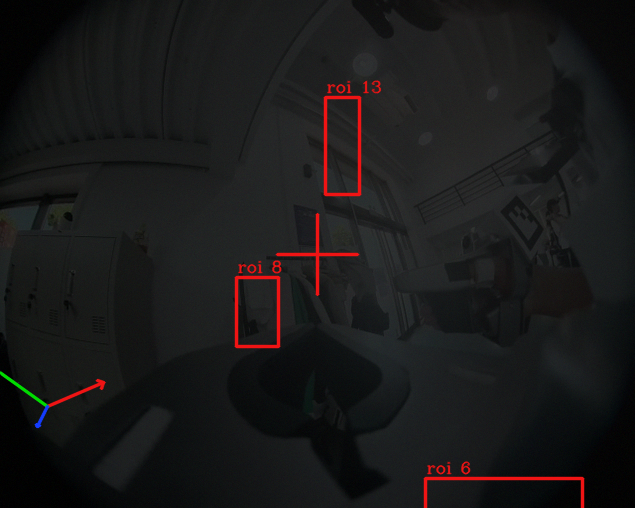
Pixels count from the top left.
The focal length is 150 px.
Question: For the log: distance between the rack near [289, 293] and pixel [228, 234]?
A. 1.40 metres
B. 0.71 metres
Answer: B

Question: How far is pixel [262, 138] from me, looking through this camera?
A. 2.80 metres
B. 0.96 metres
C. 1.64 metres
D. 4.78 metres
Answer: C

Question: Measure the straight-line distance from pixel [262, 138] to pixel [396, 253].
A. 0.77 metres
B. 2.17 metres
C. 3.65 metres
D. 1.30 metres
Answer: C

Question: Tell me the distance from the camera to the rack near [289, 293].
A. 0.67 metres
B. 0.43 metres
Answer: A

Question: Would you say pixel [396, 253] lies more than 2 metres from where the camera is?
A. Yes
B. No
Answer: A

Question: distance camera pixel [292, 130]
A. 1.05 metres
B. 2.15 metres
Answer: B

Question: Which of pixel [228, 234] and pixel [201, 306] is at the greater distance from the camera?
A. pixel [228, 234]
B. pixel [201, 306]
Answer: A

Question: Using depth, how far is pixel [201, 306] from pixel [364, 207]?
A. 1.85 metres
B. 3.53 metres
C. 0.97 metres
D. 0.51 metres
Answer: B

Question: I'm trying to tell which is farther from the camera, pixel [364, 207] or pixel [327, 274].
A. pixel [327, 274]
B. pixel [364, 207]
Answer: B

